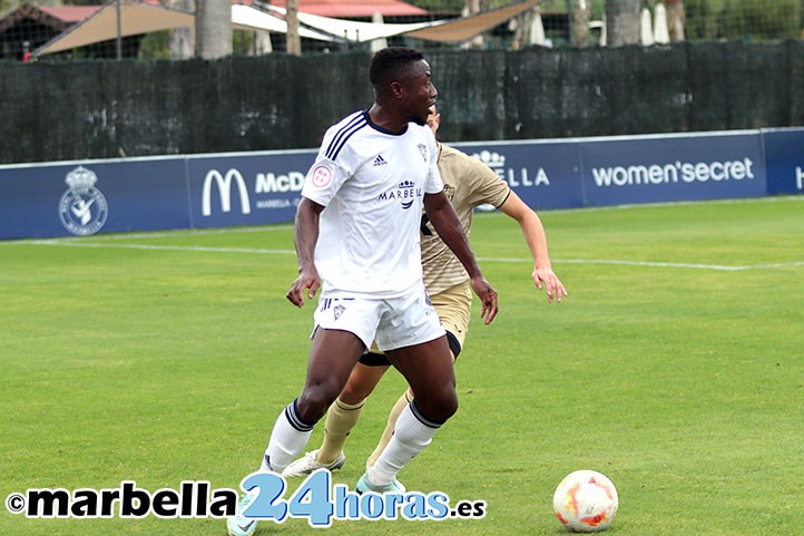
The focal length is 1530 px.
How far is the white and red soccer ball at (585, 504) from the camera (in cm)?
655.9
